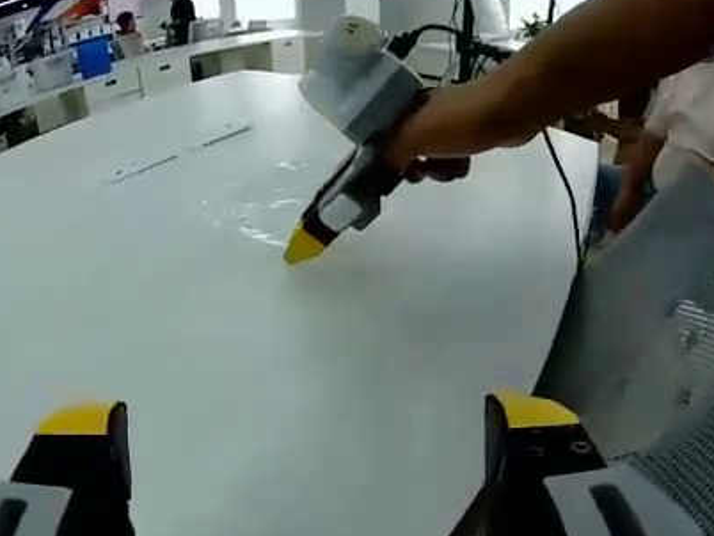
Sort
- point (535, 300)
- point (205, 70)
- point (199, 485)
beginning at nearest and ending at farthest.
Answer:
point (199, 485)
point (535, 300)
point (205, 70)

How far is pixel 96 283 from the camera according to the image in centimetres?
30.3

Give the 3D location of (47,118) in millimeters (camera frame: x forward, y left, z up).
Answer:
(2733, 3247, 1539)

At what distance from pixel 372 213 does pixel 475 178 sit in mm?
268

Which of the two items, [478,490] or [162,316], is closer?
[478,490]

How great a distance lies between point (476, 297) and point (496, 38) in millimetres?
1035

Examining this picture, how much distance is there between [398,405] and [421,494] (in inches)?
2.48

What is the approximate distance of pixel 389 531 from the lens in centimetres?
16.5

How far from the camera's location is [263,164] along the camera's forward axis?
527mm

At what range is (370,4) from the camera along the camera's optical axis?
11.813 ft

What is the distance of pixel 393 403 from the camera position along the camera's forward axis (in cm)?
23.2

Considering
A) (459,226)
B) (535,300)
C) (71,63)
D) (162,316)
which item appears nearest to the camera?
(162,316)

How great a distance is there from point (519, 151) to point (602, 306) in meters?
0.418

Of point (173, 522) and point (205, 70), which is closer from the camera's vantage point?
point (173, 522)

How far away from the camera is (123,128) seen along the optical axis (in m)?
0.731

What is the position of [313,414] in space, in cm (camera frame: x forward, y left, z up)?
(22.3, 2.5, -9.2)

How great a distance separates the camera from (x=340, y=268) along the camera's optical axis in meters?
0.340

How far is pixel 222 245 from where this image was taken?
361 millimetres

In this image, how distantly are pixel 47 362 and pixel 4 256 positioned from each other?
0.782 ft

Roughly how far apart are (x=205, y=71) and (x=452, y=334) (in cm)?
327.2

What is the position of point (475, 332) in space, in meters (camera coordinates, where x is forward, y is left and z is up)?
(0.282, -0.093, -0.051)

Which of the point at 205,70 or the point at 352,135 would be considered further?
the point at 205,70

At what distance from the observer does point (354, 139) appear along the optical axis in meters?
0.254
